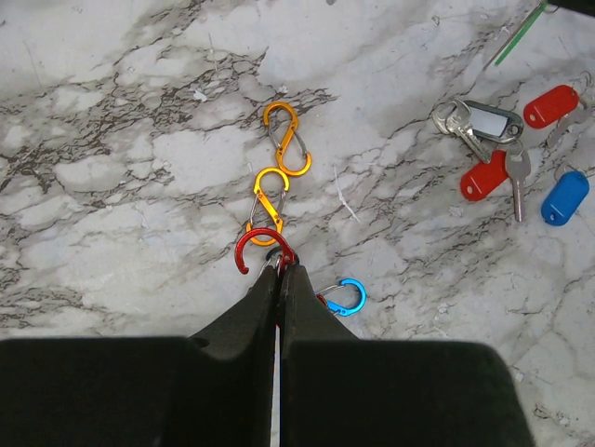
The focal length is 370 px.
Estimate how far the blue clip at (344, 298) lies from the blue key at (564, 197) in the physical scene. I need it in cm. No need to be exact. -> 18 centimeters
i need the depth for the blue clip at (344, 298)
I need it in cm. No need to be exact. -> The blue clip at (344, 298) sits about 24 centimeters away.
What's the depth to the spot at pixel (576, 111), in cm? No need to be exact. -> That's 28 centimeters.
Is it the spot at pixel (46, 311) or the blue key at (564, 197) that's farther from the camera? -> My answer is the blue key at (564, 197).
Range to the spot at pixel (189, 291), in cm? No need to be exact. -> It's 22 centimeters away.
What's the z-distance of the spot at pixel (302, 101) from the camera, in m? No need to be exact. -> Somewhere near 0.25 meters.
